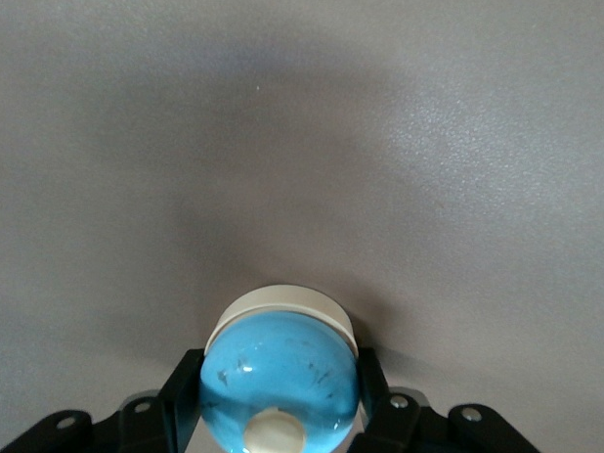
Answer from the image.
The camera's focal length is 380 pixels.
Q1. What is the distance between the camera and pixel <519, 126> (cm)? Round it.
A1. 12 centimeters

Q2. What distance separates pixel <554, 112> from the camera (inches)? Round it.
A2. 5 inches

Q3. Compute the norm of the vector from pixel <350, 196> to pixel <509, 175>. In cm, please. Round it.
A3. 5 centimeters

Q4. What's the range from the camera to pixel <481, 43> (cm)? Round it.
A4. 12 centimeters

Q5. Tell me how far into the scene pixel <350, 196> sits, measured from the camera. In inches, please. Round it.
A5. 5 inches

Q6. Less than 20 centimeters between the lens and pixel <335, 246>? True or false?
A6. True

